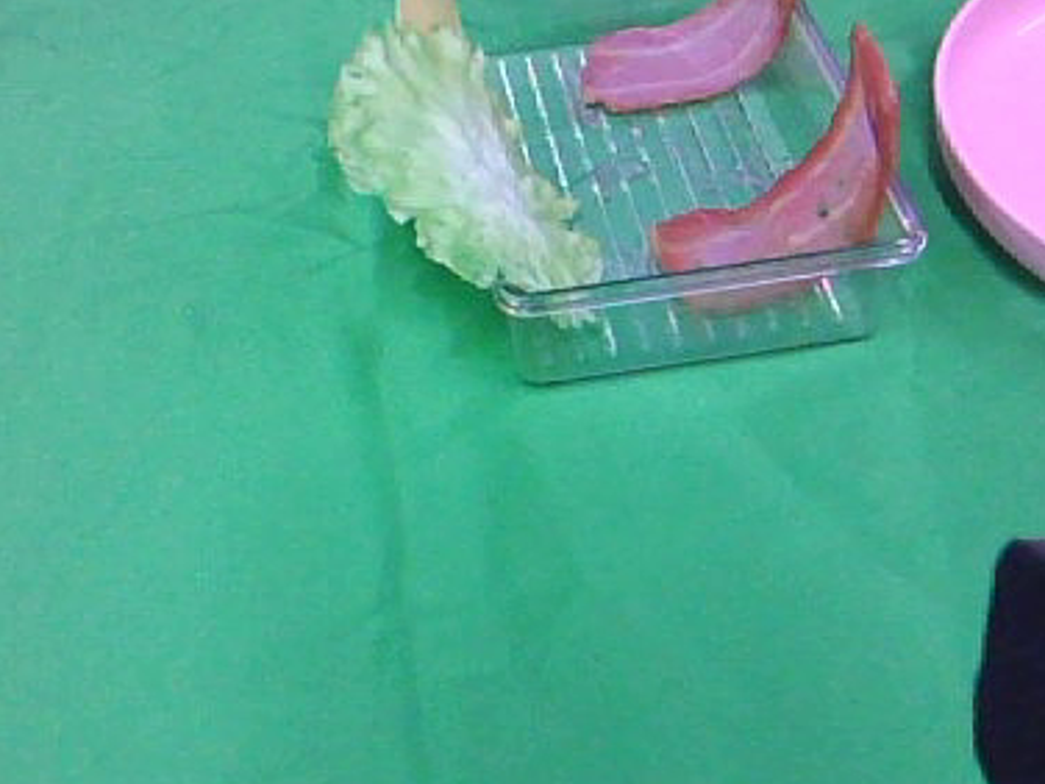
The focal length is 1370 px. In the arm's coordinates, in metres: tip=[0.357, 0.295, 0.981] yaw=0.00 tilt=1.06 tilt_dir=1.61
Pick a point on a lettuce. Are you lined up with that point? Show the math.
Lettuce: at (423, 140)
Where the gripper would land if lowered straight down: below the picture
Offset right in the picture ≈ -0.010 m
Offset up in the picture ≈ 0.263 m
Picture right, in the arm's axes = (cos(yaw), sin(yaw)) = (cos(0.00), sin(0.00)) = (1.000, 0.000)
Picture up, in the arm's axes = (-sin(yaw), cos(yaw)) = (0.000, 1.000)
Move = offset right × picture right + offset up × picture up = -0.010 × (1.000, 0.000) + 0.263 × (0.000, 1.000) = (-0.010, 0.263) m
New position = tip + move = (0.357, 0.295) + (-0.010, 0.263) = (0.347, 0.558) m
Distance to move = √((-0.010)² + 0.263²) = 0.263 m
Lined up (within 0.02 m)? 0.263 ≥ 0.02, so no
